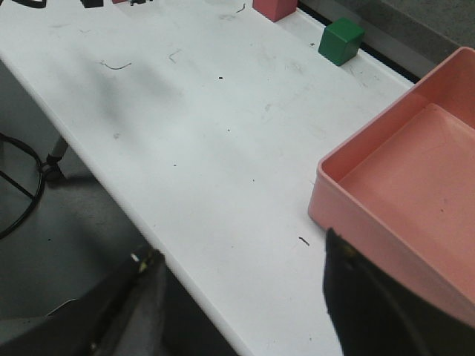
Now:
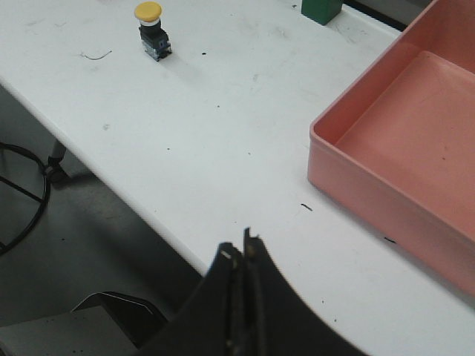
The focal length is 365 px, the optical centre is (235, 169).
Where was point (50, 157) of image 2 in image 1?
[49, 155]
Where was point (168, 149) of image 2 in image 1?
[175, 165]
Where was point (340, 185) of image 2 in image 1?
[340, 224]
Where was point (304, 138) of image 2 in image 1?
[310, 173]
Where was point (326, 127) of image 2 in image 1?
[333, 165]
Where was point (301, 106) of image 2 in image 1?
[309, 141]
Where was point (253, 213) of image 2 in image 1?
[252, 241]
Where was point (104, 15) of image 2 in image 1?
[128, 28]
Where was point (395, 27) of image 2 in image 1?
[407, 77]
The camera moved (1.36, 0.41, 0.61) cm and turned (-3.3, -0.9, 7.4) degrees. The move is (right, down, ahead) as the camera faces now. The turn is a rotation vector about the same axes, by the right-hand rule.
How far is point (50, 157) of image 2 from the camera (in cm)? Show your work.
In image 1: (49, 155)
Lens distortion: small
Without the rotation = (49, 155) rotated by (3.3, 0.9, -7.4) degrees = (54, 158)
Disparity in x = 54 - 50 = 4 px, too small to triangulate
Depth ≈ 128.8 cm
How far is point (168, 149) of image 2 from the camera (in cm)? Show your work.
In image 1: (175, 165)
Lens distortion: small
Without the rotation = (175, 165) rotated by (3.3, 0.9, -7.4) degrees = (179, 151)
Disparity in x = 179 - 168 = 11 px
Pixels from centre = 179 - 235 = -56 px
Depth = (focal length · move right - pixels from centre · move ahead) / disparity = (365 · 1.36 - (-56) · 0.61) / 11 = (496.4 - (-34.16)) / 11 = 530.56 / 11 = 48.2 cm
